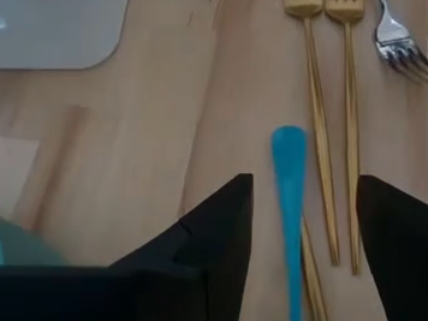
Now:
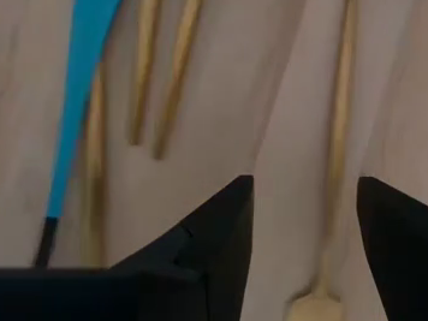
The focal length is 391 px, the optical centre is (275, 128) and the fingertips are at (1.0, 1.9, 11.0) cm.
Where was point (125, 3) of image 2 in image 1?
[307, 162]
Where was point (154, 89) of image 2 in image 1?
[340, 219]
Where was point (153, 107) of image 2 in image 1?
[342, 234]
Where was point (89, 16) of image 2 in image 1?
[288, 176]
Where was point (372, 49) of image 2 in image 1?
out of view
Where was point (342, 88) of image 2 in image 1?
out of view
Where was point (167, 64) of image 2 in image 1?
[344, 196]
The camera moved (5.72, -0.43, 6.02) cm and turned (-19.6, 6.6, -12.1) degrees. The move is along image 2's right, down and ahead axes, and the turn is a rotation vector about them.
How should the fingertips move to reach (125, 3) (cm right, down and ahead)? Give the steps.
In image 1: (307, 162)
Lens distortion: small
Without the rotation = (307, 162) rotated by (19.6, -6.6, 12.1) degrees = (268, 28)
Disparity in x = 268 - 125 = 143 px
Pixels from centre = 268 - 275 = -7 px
Depth = (focal length * move right - pixels from centre * move ahead) / disparity = (391 * 5.72 - (-7) * 6.02) / 143 = (2236.52 - (-42.14)) / 143 = 2278.66 / 143 = 15.9 cm
Right of the camera = (x - centre x) * depth / focal length = (125 - 275) * 15.9 / 391 = -6.1 cm
Down from the camera = (y - centre y) * depth / focal length = (3 - 128) * 15.9 / 391 = -5.1 cm
From the fingertips = (right, down, depth) - fingertips = (-6.1, -5.1, 15.9) - (1.0, 1.9, 11.0) = (-7.1, -7.0, 4.9) cm
Between the fingers? no
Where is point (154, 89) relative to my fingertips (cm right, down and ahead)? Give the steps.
In image 1: (340, 219)
Lens distortion: small
Without the rotation = (340, 219) rotated by (19.6, -6.6, 12.1) degrees = (287, 91)
Disparity in x = 287 - 154 = 133 px
Pixels from centre = 287 - 275 = 12 px
Depth = (focal length * move right - pixels from centre * move ahead) / disparity = (391 * 5.72 - 12 * 6.02) / 133 = (2236.52 - 72.24) / 133 = 2164.28 / 133 = 16.3 cm
Right of the camera = (x - centre x) * depth / focal length = (154 - 275) * 16.3 / 391 = -5.0 cm
Down from the camera = (y - centre y) * depth / focal length = (89 - 128) * 16.3 / 391 = -1.6 cm
From the fingertips = (right, down, depth) - fingertips = (-5.0, -1.6, 16.3) - (1.0, 1.9, 11.0) = (-6.0, -3.5, 5.3) cm
Between the fingers? no
